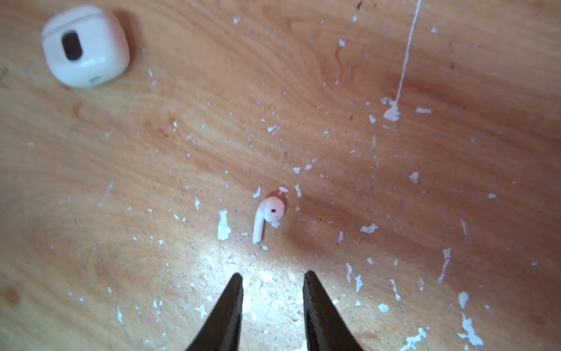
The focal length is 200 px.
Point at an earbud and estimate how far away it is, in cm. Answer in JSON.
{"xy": [271, 207], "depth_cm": 13.0}
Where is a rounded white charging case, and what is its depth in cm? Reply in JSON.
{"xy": [84, 39], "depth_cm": 13.0}
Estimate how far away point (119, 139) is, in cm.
15.0
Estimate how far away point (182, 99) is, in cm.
14.8
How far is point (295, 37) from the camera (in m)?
0.143
